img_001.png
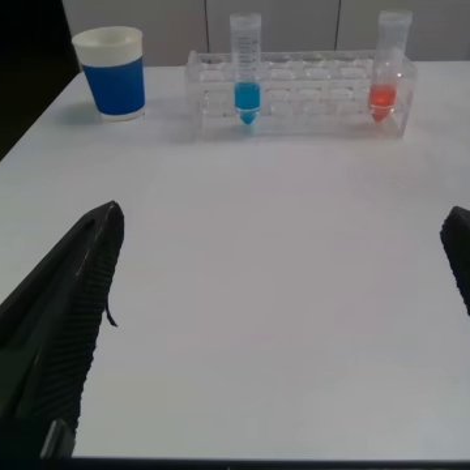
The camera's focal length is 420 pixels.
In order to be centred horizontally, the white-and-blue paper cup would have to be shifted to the right.
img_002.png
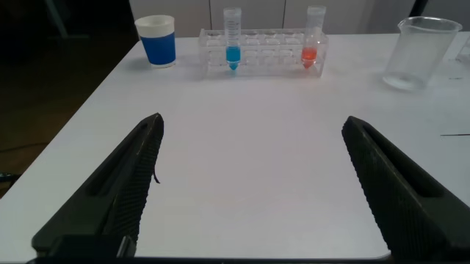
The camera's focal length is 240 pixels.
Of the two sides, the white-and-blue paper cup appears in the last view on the left.
